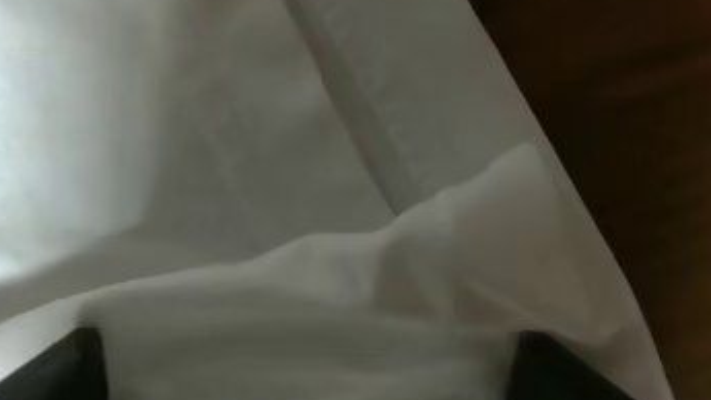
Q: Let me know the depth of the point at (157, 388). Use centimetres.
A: About 9.9 centimeters.
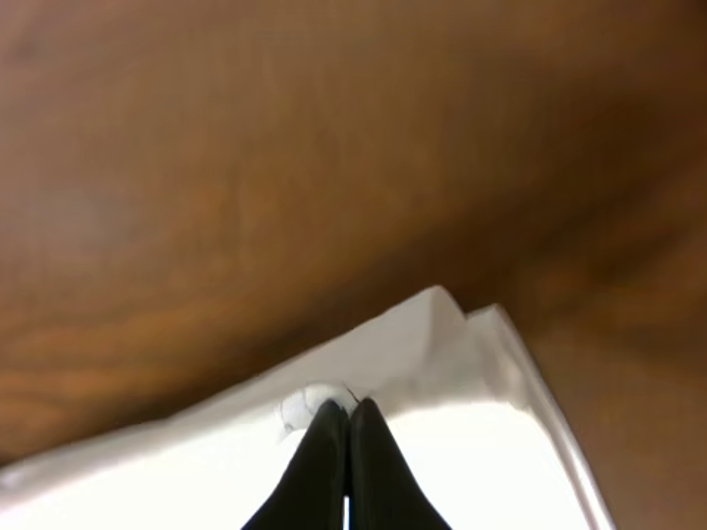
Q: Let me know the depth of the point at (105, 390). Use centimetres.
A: About 24.7 centimeters.
